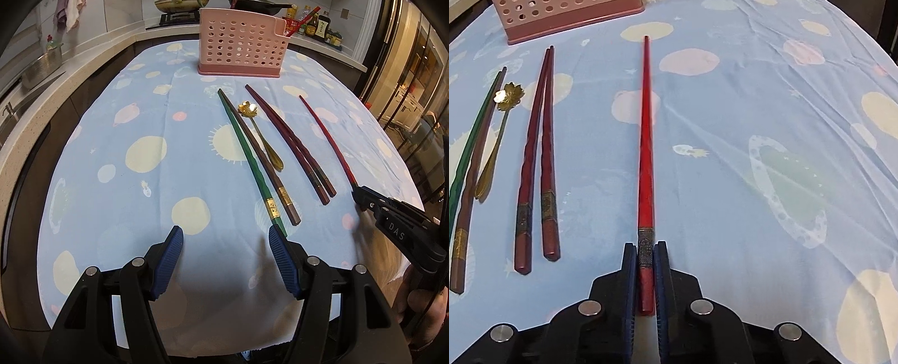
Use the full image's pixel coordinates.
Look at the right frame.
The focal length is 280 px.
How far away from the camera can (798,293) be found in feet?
0.361

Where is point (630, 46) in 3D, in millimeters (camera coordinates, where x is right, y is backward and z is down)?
(-37, -241, -127)

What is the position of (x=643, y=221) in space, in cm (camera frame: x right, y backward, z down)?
(-1.4, -13.3, 1.8)

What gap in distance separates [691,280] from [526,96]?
0.680 feet

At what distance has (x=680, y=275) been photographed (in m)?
0.097

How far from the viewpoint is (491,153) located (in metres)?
0.175

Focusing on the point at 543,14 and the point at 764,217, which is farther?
the point at 543,14

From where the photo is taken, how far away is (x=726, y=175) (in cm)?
14.9

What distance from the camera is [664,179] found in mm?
151

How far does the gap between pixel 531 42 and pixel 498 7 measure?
7.1 centimetres

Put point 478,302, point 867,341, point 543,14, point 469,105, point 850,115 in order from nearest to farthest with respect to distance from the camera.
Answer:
point 867,341 → point 478,302 → point 850,115 → point 469,105 → point 543,14

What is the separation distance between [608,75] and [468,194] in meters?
0.141

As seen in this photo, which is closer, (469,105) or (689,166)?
(689,166)

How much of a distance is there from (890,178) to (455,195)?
28.5 cm

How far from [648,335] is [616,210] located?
0.064 meters

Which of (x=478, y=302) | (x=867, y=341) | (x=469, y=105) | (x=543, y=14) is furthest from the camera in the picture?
(x=543, y=14)

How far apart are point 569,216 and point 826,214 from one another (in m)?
0.134

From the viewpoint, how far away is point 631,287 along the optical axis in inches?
3.54

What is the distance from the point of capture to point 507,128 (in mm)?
189

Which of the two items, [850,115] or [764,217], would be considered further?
[850,115]

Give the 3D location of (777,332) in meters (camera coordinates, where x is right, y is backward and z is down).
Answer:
(0.030, -0.068, 0.042)

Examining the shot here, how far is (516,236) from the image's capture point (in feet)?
0.434

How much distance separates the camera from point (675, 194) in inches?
5.72
